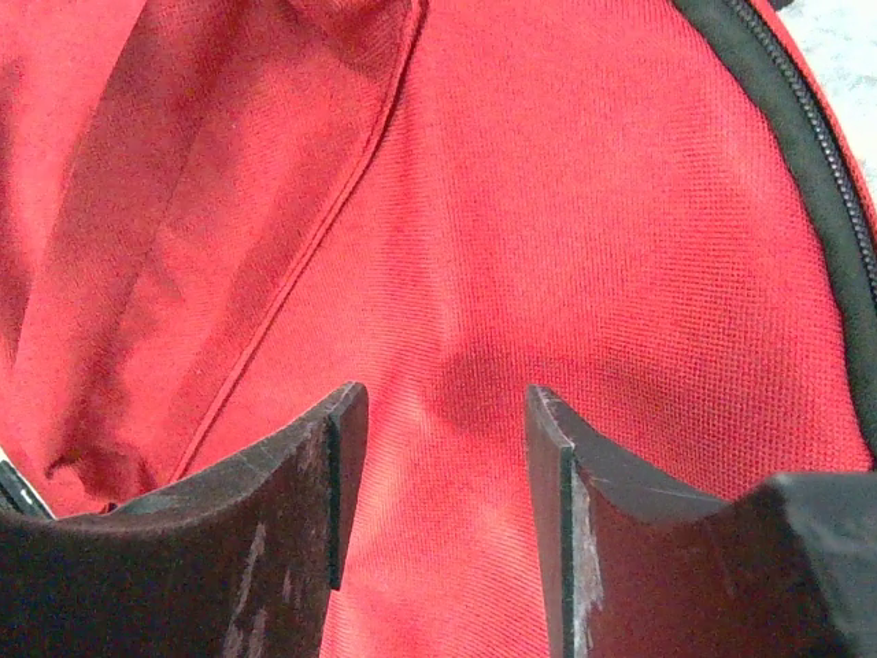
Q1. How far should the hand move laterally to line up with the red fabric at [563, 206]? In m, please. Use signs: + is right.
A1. 0.030

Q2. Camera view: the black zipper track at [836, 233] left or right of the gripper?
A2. right

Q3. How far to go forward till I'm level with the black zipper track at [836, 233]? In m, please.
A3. 0.010

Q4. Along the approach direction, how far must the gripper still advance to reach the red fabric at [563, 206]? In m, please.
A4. 0.042

